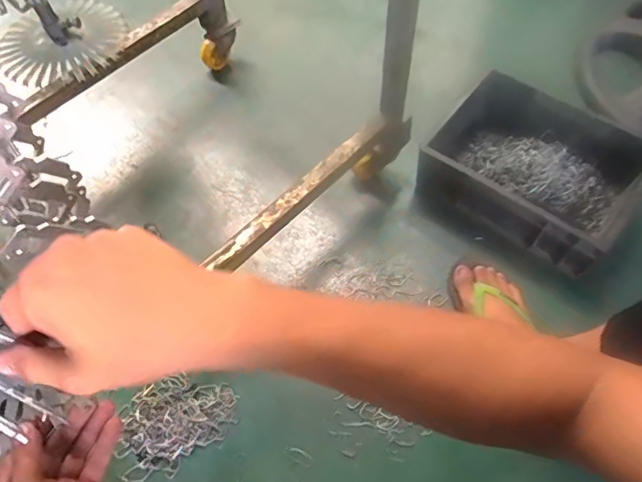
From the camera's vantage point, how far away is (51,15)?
0.796 m

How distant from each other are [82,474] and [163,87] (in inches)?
34.46

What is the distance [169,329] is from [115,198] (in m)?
0.775

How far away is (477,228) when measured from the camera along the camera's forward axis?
2.941ft

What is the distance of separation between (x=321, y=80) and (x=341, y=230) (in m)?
0.661

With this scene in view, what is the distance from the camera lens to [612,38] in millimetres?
1080

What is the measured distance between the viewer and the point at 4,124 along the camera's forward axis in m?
0.303

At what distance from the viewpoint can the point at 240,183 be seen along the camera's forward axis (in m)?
0.960

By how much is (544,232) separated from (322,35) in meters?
0.825

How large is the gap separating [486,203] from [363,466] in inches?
19.04

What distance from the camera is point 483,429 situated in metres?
0.313

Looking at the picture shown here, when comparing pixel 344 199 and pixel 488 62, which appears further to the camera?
pixel 488 62

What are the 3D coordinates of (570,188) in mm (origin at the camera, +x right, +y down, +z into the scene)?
(428, -91, 837)

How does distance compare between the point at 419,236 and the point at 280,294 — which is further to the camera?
the point at 419,236

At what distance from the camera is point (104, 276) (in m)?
0.264

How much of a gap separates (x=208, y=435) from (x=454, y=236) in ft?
1.767

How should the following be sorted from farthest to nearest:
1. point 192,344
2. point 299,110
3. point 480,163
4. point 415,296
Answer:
point 299,110 → point 480,163 → point 415,296 → point 192,344

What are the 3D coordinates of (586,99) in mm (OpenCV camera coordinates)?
(619, -330, 1139)

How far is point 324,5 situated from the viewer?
1259 millimetres

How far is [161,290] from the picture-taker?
0.272 metres

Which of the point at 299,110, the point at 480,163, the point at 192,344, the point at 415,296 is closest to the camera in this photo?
the point at 192,344

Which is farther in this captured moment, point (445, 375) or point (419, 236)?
point (419, 236)

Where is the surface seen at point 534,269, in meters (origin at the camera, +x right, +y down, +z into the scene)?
(0.376, 0.050, 0.862)
